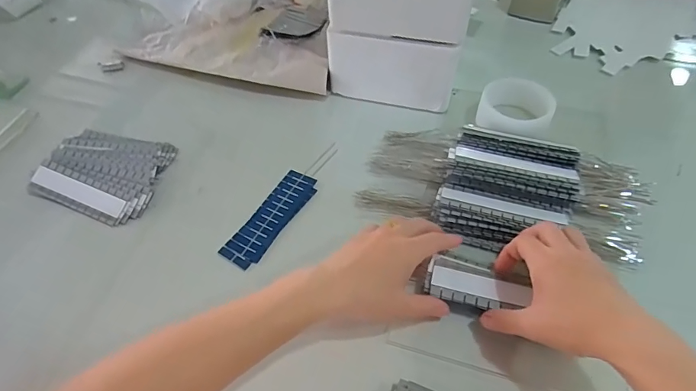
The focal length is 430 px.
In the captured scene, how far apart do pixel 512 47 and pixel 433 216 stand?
388 mm

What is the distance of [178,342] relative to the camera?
10.46 inches

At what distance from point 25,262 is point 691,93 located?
0.94 m

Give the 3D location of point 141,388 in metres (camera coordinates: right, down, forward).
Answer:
(-0.118, 0.110, 0.248)

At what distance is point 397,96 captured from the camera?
593 mm

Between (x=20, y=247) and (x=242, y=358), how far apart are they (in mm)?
459

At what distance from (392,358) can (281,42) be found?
1.595 feet

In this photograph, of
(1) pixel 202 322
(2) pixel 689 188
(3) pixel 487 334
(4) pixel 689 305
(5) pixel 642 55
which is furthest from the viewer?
(5) pixel 642 55

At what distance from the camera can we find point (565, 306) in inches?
12.56

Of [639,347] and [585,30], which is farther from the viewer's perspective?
[585,30]

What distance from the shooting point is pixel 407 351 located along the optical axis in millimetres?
397

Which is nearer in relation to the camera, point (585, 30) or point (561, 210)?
point (561, 210)

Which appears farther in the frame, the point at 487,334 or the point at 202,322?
the point at 487,334

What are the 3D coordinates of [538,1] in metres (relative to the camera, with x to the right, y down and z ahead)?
(0.316, -0.322, 0.720)

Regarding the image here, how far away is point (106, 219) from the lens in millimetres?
490

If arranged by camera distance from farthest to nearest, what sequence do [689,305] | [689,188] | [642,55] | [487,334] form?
[642,55]
[689,188]
[689,305]
[487,334]

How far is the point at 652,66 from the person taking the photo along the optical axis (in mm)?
643

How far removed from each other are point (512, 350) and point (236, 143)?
557mm

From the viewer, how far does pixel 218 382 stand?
0.29m

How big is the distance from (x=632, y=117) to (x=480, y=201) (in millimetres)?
301

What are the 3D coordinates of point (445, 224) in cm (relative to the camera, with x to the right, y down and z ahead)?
(10.2, 3.0, 45.4)

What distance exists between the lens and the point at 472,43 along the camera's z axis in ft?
2.29

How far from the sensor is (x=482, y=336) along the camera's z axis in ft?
1.30
